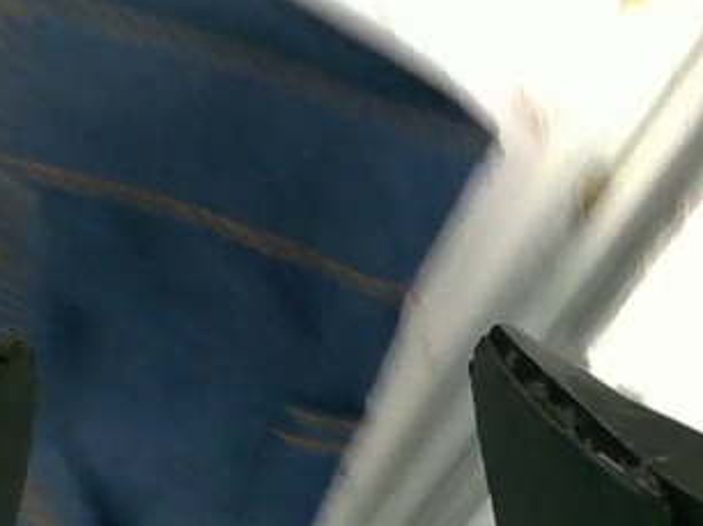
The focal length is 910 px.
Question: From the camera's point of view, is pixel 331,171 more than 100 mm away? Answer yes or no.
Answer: yes

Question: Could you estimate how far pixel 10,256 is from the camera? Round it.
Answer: 20 cm

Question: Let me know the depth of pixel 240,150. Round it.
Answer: 20 cm

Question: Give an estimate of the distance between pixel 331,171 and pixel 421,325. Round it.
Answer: 5 cm

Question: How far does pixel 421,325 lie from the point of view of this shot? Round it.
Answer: 23 cm

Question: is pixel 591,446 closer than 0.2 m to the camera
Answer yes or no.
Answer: yes

